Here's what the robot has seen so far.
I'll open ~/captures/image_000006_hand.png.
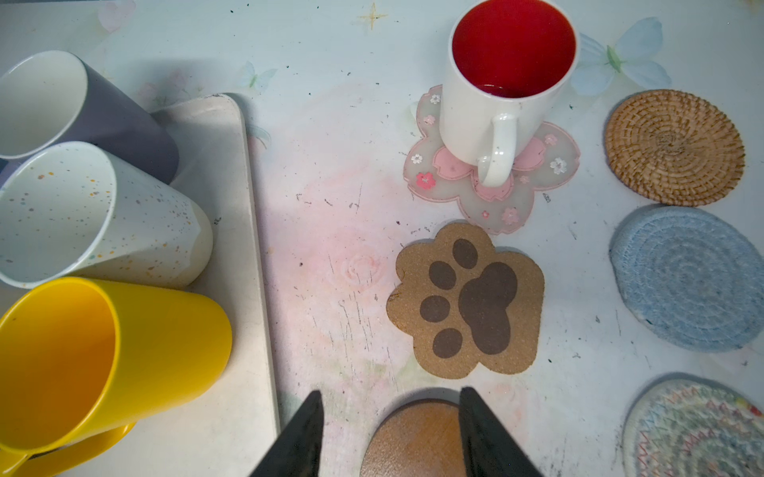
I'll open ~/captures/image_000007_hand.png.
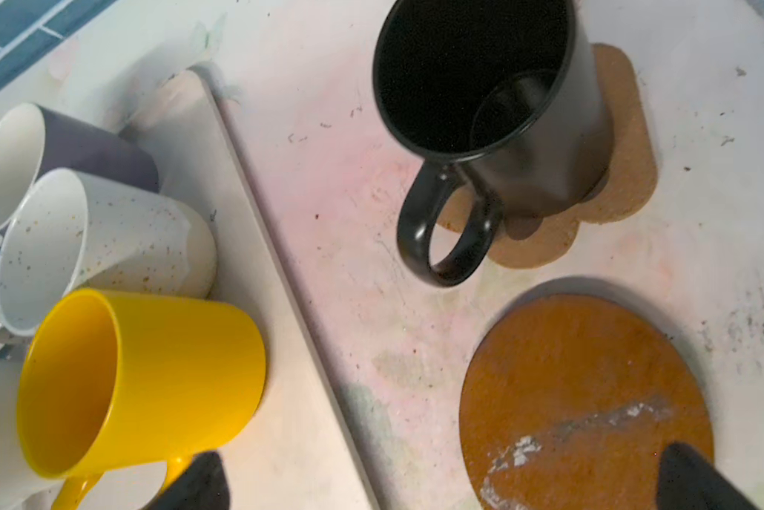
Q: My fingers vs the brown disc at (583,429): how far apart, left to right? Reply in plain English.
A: Laterally, the brown disc at (583,429) lies away from the gripper tips by 2.6 inches right.
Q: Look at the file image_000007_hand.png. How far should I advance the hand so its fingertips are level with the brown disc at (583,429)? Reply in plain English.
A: The approach-axis offset between the TCP and the brown disc at (583,429) is 3.5 inches.
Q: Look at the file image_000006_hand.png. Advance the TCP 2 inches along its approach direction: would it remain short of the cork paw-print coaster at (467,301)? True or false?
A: True
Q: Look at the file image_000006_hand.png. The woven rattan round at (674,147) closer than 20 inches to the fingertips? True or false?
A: True
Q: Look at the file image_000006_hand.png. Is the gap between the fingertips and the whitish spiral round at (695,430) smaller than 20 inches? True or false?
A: True
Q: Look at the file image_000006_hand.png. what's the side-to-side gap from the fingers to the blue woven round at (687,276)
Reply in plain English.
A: With respect to the gripper tips, the lateral displacement of the blue woven round at (687,276) is 9.3 inches right.
